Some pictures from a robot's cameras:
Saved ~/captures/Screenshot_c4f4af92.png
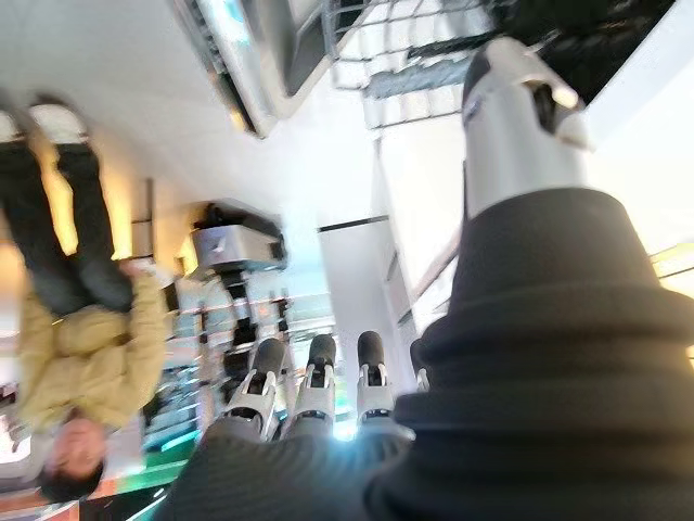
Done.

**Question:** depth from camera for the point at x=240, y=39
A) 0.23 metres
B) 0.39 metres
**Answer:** B

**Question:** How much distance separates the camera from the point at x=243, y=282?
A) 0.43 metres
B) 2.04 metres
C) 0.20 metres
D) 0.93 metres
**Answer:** B

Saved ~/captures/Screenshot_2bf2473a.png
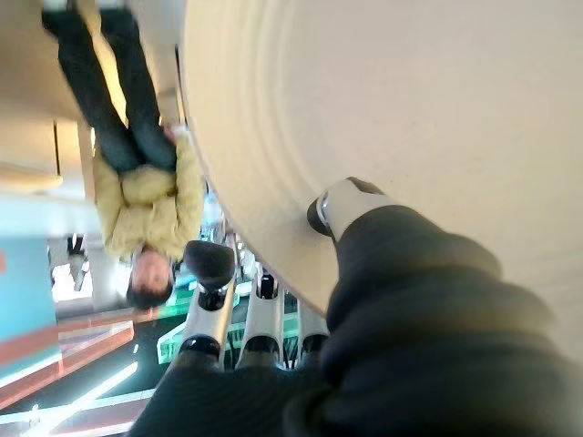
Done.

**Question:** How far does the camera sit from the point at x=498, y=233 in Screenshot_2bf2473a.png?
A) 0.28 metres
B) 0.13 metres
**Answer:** B

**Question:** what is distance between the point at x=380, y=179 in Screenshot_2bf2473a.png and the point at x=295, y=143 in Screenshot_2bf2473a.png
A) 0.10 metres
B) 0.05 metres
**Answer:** B

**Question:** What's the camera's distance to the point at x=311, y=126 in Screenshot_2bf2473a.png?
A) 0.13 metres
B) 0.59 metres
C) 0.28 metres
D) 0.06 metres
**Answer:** A

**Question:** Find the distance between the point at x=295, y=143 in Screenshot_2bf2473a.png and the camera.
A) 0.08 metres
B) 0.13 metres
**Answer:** B

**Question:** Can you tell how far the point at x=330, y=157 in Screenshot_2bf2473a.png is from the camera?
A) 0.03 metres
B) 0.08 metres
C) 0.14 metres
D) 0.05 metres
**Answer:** C

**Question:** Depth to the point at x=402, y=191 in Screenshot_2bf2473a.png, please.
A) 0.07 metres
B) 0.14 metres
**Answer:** B

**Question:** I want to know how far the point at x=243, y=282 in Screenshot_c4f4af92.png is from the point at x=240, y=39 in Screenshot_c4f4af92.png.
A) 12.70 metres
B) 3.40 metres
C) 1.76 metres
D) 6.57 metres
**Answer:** C

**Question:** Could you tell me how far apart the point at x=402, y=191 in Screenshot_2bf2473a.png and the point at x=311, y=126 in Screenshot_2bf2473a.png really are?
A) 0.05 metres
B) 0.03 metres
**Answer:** A

